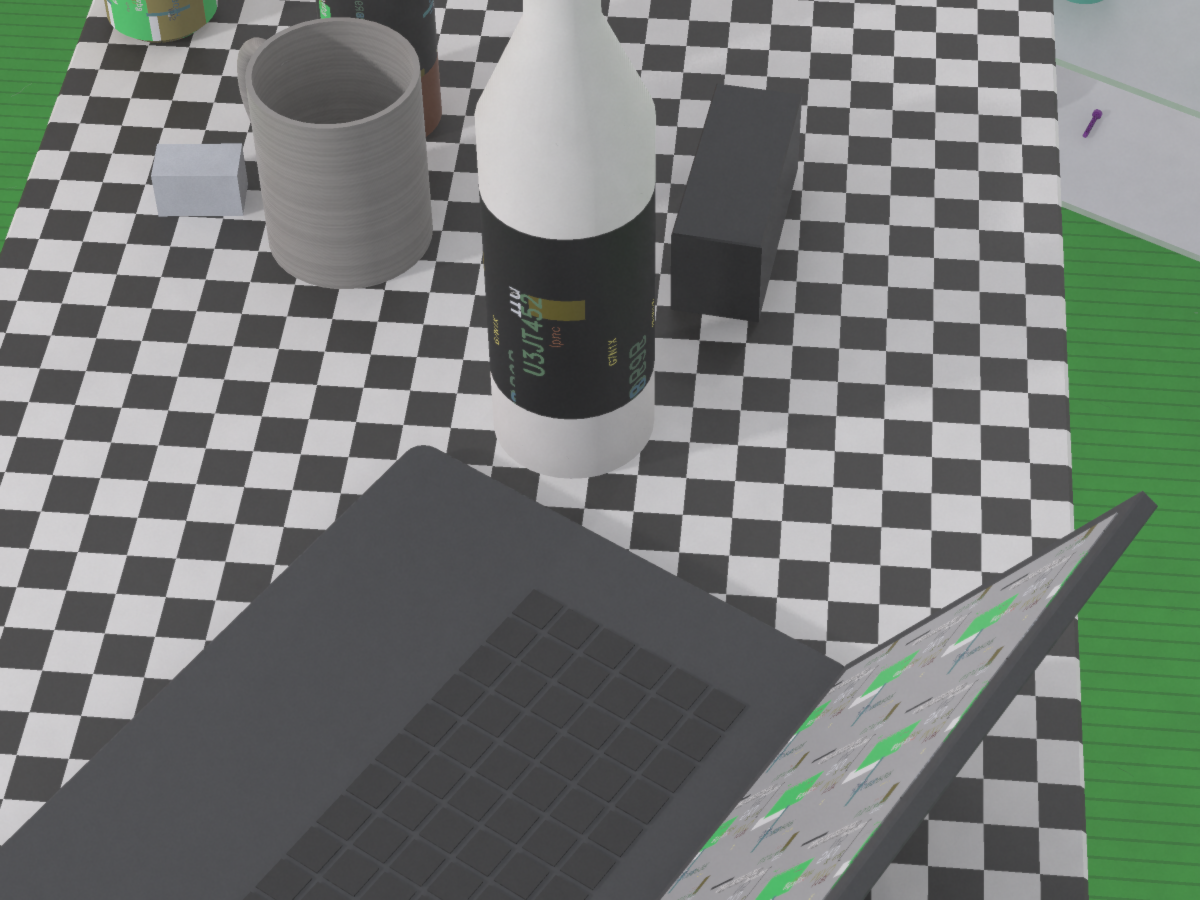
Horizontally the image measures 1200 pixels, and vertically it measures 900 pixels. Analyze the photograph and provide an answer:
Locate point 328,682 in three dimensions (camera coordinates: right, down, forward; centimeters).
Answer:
(-11.6, 9.9, 109.9)

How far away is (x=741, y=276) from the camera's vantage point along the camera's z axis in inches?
48.79

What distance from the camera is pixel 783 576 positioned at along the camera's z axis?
1.151 m

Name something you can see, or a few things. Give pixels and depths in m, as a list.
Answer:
- block (199, 179): 1.299 m

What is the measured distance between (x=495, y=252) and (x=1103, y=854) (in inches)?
41.36

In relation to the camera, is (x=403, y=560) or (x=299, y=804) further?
(x=403, y=560)

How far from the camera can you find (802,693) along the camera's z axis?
1092 mm

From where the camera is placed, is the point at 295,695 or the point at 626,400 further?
the point at 626,400

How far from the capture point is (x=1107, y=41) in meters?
2.383

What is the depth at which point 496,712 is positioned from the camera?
1.086 metres

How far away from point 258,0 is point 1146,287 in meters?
1.197

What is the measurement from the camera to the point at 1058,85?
2593mm

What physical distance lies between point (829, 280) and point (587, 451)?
0.178 m

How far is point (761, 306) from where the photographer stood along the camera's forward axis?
1261 millimetres

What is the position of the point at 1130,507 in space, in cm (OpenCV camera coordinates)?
(18.9, 2.0, 91.8)

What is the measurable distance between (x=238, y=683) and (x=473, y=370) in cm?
21.8

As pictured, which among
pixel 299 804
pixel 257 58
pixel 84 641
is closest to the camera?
pixel 299 804

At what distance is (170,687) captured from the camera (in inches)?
43.24
